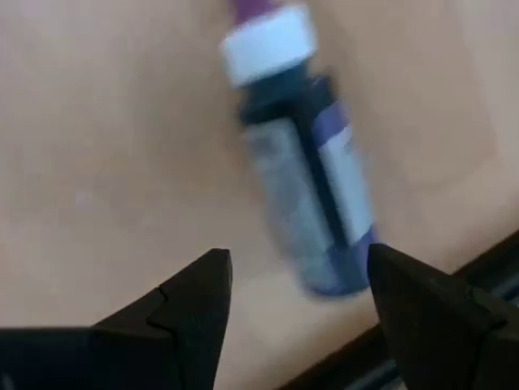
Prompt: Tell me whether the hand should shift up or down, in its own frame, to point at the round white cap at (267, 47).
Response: up

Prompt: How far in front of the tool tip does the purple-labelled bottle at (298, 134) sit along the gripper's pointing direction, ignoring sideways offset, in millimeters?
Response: 8

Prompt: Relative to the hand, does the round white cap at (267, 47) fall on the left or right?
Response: left

